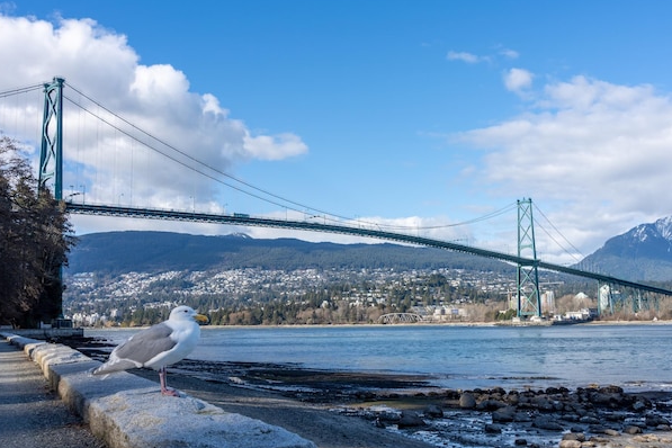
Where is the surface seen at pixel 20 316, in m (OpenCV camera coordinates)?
(-14.51, 4.28, 32.46)

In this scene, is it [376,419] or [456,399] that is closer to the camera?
[376,419]

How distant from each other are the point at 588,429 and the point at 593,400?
335 centimetres

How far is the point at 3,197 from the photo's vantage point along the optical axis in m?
15.4

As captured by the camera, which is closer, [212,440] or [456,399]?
[212,440]

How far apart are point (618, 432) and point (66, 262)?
104 ft

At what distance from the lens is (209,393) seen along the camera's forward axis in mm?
10867

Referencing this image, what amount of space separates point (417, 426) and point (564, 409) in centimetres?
341

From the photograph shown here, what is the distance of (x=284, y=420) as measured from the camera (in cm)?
884

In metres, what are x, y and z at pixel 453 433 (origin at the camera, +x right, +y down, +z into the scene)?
(1.59, 2.85, 9.51)

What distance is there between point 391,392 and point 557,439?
21.8ft

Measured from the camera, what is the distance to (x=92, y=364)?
8.19 meters

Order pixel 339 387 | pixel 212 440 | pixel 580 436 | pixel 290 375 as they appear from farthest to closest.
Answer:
pixel 290 375 > pixel 339 387 > pixel 580 436 > pixel 212 440

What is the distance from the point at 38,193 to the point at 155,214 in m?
18.2

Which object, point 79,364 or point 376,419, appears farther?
point 376,419

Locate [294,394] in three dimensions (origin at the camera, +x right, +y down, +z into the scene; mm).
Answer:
(-870, 3565, 14674)

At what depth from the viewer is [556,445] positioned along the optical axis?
28.9 ft

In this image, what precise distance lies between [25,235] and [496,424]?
42.3 ft

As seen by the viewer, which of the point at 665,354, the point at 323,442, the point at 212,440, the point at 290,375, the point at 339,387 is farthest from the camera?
the point at 665,354

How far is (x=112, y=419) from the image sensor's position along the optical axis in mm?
4359

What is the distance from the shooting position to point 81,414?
5.64m

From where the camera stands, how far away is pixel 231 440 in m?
3.49

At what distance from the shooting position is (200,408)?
4358mm
